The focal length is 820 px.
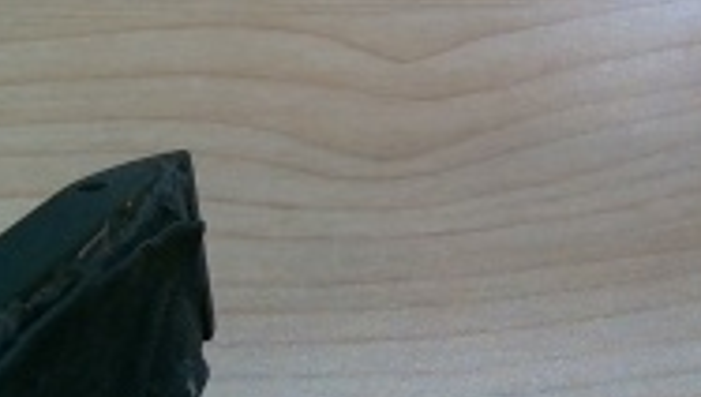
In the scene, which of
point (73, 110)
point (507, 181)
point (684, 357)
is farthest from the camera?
point (73, 110)

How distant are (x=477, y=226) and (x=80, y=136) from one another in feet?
0.25

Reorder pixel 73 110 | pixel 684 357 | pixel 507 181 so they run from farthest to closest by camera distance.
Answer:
pixel 73 110 > pixel 507 181 > pixel 684 357

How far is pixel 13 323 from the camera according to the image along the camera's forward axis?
67 mm

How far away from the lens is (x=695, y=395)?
11.7 centimetres

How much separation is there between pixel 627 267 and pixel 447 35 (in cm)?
6.6

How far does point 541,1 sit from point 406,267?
0.07 m

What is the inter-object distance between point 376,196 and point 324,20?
0.163 ft

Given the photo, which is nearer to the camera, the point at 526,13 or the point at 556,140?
the point at 556,140

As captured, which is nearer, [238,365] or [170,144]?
[238,365]

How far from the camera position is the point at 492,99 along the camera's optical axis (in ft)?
0.52

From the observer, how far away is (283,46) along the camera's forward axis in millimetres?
175

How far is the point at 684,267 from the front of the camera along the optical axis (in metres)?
0.13

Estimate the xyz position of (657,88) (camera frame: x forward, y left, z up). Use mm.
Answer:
(156, -62, 22)

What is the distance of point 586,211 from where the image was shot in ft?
0.46

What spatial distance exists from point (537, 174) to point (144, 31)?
89 mm

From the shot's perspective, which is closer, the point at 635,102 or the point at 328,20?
the point at 635,102

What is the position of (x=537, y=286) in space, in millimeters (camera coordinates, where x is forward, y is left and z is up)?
(132, -31, -15)

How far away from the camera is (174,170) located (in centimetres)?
8.7

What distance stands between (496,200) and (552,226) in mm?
11

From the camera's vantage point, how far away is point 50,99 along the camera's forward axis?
0.563ft

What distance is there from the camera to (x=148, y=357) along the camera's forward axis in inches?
3.28

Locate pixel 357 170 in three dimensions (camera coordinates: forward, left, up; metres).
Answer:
(0.152, -0.002, 0.005)
